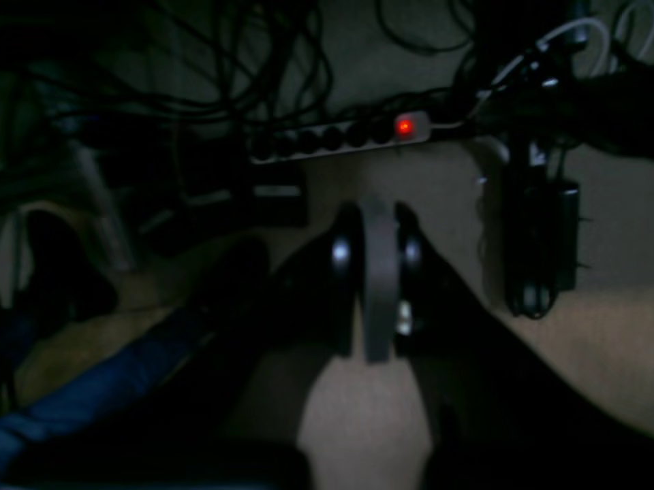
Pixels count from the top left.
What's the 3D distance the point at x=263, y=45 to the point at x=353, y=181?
8 inches

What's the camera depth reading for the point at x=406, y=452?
31 inches

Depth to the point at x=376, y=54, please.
16 inches

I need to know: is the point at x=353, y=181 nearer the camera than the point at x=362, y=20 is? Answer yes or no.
No

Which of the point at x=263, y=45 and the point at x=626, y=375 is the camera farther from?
The point at x=626, y=375

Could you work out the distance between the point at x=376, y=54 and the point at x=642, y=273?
20 inches

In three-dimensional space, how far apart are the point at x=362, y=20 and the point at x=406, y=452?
31 inches

